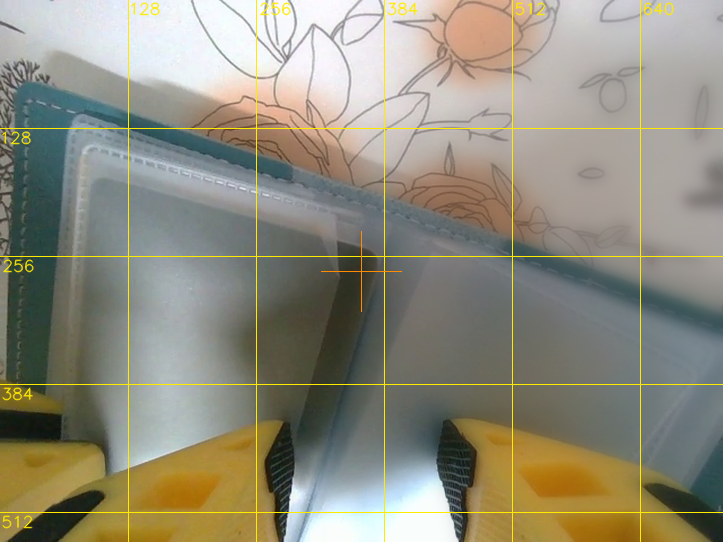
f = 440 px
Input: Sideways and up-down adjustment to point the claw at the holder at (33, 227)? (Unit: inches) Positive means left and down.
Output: +2.8, -1.6
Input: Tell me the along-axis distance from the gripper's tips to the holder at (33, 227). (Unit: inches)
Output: 0.8
